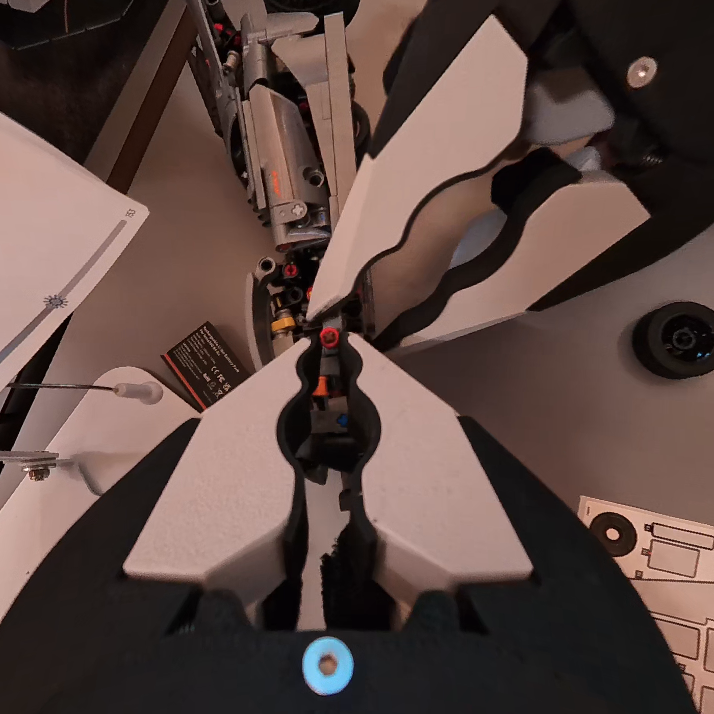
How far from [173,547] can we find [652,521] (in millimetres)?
270

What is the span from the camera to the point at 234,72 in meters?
0.19

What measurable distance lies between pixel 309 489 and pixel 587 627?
213 millimetres

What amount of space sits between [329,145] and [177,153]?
20.5 centimetres

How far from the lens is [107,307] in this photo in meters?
0.29

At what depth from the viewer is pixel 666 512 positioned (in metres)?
0.24

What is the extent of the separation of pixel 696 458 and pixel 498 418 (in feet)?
0.36

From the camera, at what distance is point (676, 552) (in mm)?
234

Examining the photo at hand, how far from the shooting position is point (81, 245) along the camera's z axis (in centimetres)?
14.4

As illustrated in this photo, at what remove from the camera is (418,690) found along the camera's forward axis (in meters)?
0.04

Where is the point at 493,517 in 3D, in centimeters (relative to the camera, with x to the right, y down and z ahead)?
(2.3, 2.8, 7.2)

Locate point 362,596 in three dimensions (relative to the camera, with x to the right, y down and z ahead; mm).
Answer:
(2, 144, 237)

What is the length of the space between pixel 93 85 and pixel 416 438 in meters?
0.36

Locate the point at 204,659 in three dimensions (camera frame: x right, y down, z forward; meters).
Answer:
(-0.019, 0.037, 0.046)

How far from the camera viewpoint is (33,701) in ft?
0.14

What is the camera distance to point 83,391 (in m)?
0.28

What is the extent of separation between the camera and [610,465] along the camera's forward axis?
9.73 inches
